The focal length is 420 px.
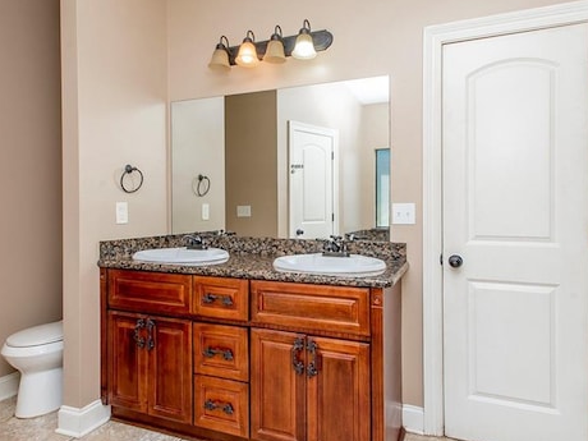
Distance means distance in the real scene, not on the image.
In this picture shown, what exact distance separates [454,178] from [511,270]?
1.62ft

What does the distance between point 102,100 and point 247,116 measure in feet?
2.60

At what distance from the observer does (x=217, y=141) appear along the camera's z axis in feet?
8.53

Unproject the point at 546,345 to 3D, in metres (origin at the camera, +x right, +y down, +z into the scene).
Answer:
(1.12, 0.56, 1.93)

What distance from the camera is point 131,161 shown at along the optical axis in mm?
2400

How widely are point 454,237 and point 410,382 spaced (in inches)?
30.0

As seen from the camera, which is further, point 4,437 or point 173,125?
point 173,125

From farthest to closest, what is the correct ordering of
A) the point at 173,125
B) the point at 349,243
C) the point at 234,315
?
the point at 173,125 > the point at 349,243 > the point at 234,315

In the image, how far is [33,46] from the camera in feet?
8.60

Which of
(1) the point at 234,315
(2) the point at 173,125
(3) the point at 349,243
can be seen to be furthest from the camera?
(2) the point at 173,125

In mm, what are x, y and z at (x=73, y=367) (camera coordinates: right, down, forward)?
(-1121, 747, 2080)

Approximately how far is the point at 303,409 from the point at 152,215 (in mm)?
1471

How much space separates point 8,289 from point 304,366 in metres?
1.92

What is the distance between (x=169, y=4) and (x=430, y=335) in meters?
2.51

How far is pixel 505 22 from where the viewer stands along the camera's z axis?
198 cm

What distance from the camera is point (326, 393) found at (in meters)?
1.71

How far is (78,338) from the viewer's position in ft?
6.79

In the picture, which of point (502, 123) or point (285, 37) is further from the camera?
point (285, 37)

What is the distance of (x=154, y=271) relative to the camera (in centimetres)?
201

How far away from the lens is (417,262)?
2.12 meters

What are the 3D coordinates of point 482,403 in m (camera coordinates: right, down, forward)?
(0.89, 0.87, 2.03)

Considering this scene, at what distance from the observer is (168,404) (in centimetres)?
200

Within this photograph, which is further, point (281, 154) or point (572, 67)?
point (281, 154)
